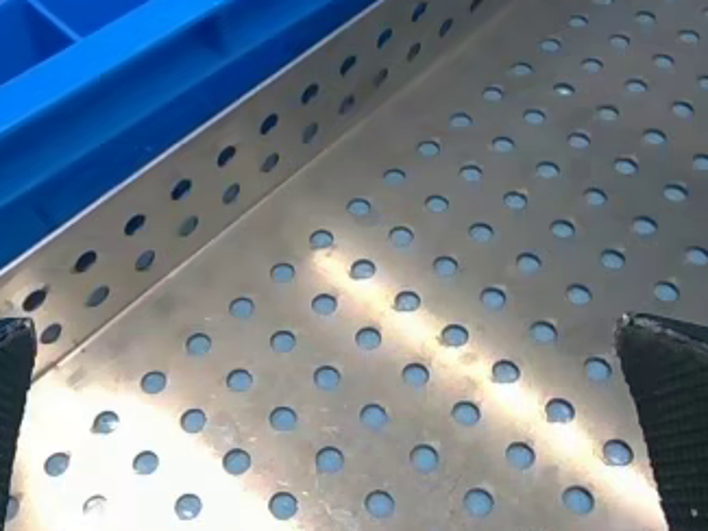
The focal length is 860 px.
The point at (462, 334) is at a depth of 0.235 m.
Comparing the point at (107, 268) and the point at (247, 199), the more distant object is the point at (247, 199).
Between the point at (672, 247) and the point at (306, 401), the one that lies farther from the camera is the point at (672, 247).
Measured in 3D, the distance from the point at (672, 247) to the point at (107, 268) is 0.158 m.
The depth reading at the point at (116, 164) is 0.221 m.
